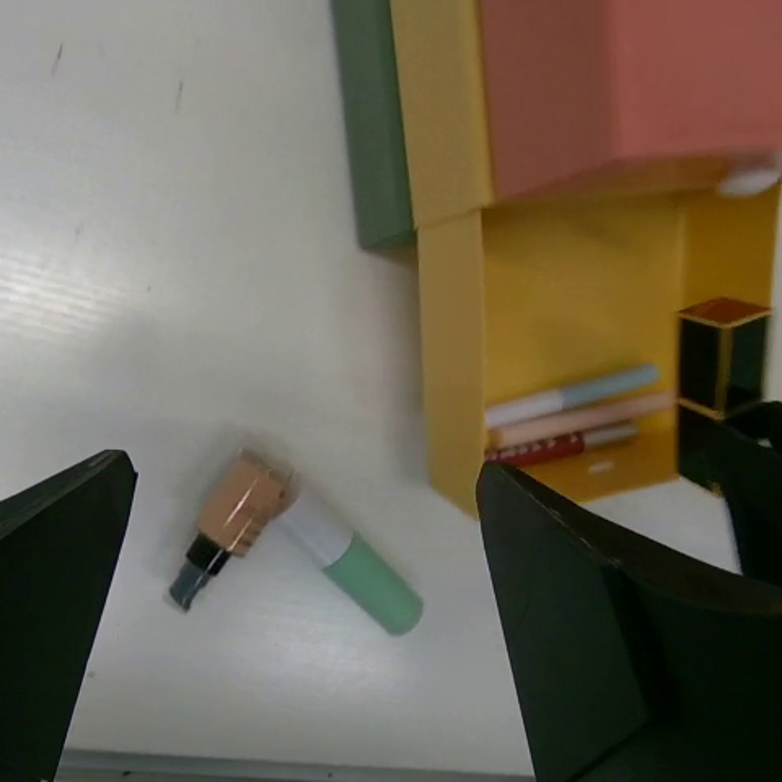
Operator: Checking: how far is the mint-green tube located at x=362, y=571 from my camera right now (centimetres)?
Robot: Maybe 38.6 cm.
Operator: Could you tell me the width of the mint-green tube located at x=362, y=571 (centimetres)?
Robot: 3.0 cm wide.
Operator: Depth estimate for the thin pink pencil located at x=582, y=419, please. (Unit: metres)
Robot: 0.367 m or so.
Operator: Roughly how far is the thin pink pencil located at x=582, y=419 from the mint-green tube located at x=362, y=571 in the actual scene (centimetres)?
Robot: I'd say 15.7 cm.
